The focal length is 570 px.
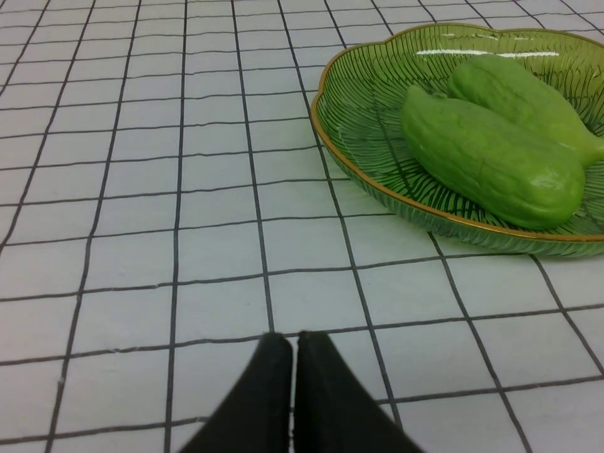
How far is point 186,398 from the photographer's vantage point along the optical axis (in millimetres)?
245

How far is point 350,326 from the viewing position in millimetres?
275

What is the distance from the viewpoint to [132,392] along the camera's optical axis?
24.7cm

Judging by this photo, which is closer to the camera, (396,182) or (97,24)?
(396,182)

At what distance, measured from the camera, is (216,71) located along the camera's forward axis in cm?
47.5

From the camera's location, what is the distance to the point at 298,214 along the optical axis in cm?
33.6

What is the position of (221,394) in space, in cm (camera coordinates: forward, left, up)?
(24.7, 3.5, -7.3)

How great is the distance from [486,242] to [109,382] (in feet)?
0.631

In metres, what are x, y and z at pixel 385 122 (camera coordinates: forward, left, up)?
(0.411, -0.060, 0.075)

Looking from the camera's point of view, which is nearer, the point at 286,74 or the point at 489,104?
the point at 489,104

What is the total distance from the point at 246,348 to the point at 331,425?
19.0 centimetres

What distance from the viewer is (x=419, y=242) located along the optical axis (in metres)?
0.318

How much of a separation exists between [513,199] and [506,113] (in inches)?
2.79

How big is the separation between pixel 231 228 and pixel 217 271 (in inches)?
1.36

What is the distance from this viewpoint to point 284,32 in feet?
1.756

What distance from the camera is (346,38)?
524 mm

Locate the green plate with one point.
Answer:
(356, 164)

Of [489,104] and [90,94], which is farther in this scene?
[90,94]
